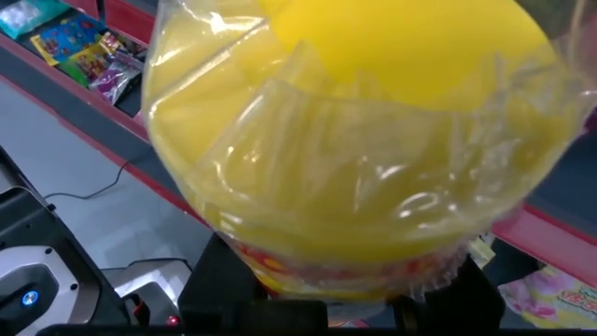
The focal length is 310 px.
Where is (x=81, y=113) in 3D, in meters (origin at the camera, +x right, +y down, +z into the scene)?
(-0.892, -0.235, 1.275)

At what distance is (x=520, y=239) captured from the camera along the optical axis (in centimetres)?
26.3

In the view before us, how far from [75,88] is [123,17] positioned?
62.7 cm

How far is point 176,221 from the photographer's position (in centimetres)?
116.3

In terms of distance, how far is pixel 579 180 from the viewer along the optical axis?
25.4cm

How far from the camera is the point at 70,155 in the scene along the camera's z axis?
1.276 meters

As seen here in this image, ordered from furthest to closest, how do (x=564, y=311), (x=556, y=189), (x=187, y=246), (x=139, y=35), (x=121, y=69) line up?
(x=187, y=246) → (x=121, y=69) → (x=564, y=311) → (x=139, y=35) → (x=556, y=189)

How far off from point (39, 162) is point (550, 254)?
5.349ft

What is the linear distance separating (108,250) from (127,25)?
1035 mm

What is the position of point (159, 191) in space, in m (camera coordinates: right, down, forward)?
(-0.510, 0.083, 1.152)

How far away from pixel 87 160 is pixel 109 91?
2.030 feet

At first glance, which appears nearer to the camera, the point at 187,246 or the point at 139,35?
the point at 139,35

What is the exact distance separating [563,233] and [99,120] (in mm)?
1457

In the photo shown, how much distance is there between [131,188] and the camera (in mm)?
1217

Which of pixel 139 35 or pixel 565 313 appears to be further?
pixel 565 313

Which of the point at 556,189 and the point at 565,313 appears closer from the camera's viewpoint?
the point at 556,189

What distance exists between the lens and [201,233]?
45.09 inches

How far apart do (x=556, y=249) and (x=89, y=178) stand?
1441 mm

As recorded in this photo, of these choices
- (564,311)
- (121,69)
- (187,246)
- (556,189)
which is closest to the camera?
(556,189)

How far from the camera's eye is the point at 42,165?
4.149 ft

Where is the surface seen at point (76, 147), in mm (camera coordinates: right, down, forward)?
(-924, -96, 1288)

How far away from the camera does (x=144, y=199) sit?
47.19 inches

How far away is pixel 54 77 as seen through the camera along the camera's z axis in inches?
34.38
